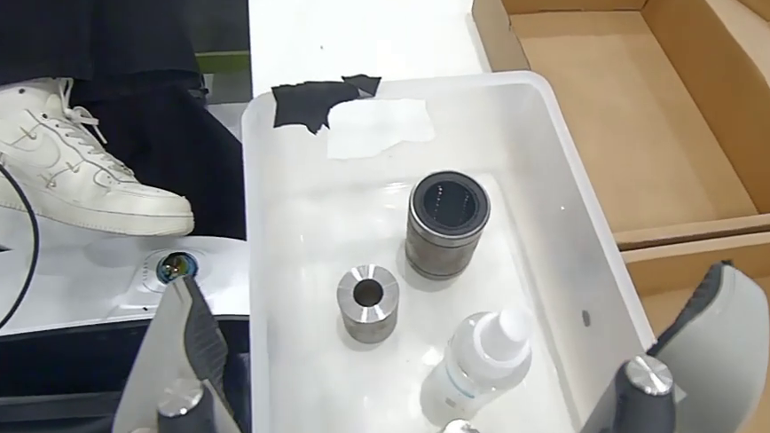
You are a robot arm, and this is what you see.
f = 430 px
For my depth test, please say which of the smooth white plastic bottle at column 485, row 359 and the darker cylinder is the farther object.

the darker cylinder

